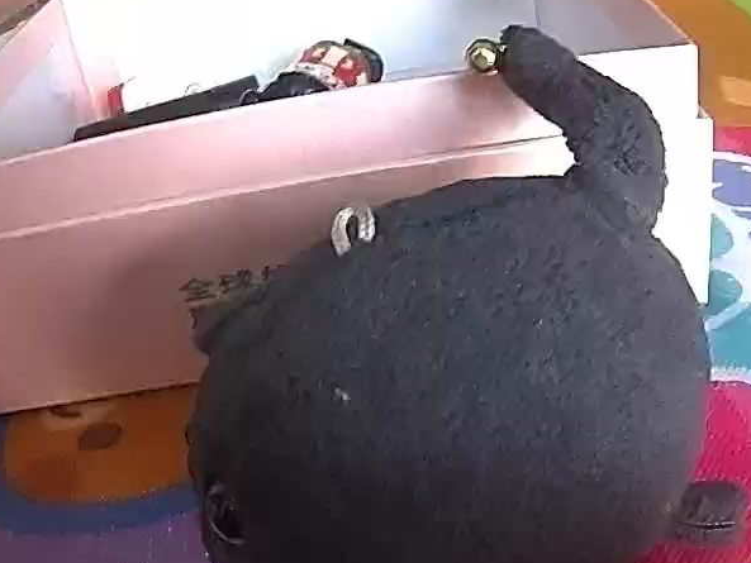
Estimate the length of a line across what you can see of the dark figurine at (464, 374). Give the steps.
Real size ≈ 6.5 cm
Endpoints: (332, 242), (641, 552)
Size in pixels = √((641 - 332)² + (552 - 242)²) = 438 px
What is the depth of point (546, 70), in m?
0.150
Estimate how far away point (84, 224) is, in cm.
19.9
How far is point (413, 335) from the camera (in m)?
0.127
